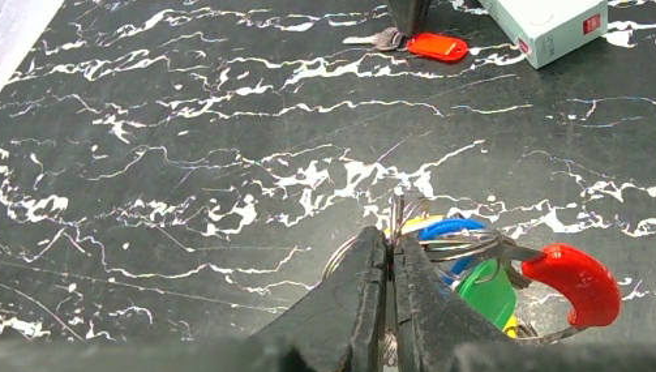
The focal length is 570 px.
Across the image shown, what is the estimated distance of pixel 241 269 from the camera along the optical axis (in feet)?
1.254

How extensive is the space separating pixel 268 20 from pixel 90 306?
0.276 meters

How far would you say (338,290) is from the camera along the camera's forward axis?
10.0 cm

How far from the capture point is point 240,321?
0.361 meters

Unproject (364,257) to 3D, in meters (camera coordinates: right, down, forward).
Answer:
(0.008, 0.015, 0.119)

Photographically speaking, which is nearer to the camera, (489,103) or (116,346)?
(116,346)

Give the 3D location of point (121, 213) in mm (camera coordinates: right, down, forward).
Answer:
(-158, 21, 461)

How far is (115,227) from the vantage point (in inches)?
17.93

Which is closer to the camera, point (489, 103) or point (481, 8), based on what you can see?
point (489, 103)

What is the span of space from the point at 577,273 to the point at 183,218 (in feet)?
1.043

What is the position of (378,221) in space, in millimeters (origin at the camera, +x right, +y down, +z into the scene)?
(33, 22, 356)

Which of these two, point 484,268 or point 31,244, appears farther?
point 31,244

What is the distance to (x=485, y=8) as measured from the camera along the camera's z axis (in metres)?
0.403

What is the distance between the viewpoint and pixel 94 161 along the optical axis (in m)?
0.511

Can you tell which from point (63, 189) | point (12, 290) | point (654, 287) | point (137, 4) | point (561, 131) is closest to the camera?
point (654, 287)

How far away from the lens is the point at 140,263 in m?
0.425

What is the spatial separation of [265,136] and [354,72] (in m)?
0.084

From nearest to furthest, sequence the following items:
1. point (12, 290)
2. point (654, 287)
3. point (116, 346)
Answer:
point (116, 346), point (654, 287), point (12, 290)

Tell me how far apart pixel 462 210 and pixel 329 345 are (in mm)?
271

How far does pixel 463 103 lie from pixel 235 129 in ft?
0.602

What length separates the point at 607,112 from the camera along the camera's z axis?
0.325 metres

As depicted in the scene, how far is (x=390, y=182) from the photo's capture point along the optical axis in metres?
0.367

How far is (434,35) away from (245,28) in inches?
7.63
